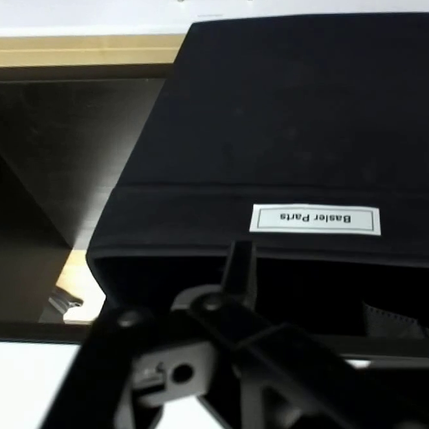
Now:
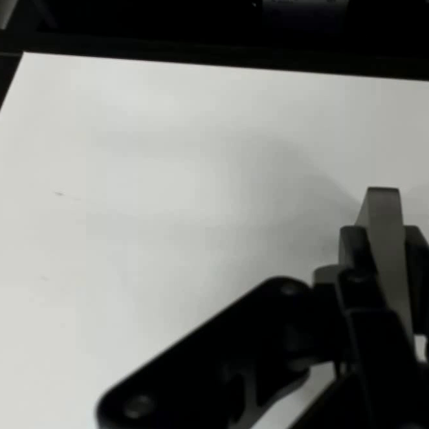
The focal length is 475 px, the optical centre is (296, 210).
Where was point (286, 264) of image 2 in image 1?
out of view
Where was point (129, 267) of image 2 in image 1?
out of view
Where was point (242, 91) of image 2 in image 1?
hidden
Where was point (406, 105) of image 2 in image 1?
hidden
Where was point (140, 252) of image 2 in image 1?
out of view
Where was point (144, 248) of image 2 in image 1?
out of view
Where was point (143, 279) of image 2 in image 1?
out of view
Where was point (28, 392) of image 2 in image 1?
out of view
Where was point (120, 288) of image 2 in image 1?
out of view
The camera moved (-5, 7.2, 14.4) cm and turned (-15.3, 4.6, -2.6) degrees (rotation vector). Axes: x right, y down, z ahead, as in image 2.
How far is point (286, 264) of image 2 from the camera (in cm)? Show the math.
Same point in image 1: out of view, so can't triangulate
Estimated depth ≈ 19.1 cm
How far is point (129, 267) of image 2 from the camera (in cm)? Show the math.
Same point in image 1: out of view, so can't triangulate
Estimated depth ≈ 18.9 cm
